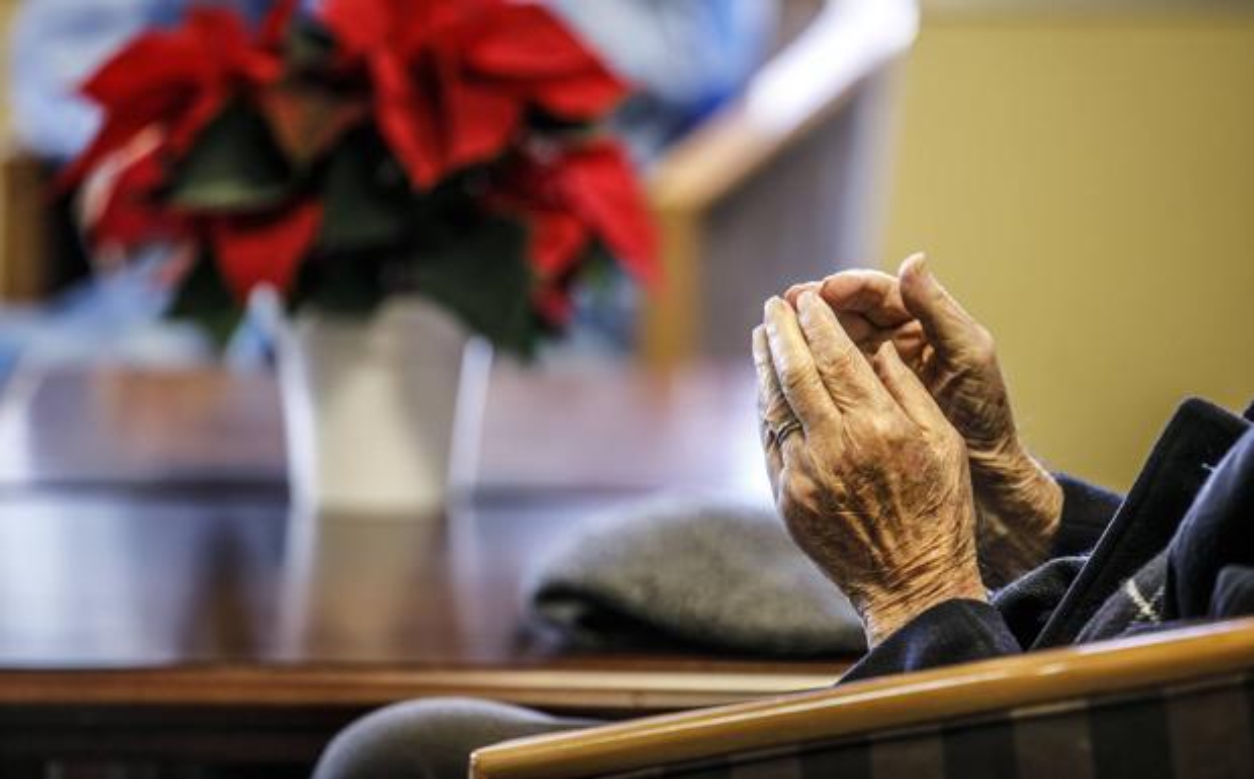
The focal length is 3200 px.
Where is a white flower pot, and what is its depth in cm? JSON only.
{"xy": [381, 409], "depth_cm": 226.3}
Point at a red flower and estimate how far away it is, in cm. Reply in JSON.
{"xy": [579, 215], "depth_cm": 226.4}
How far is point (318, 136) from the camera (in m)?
2.173
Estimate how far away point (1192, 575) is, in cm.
127.0
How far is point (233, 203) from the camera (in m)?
2.180
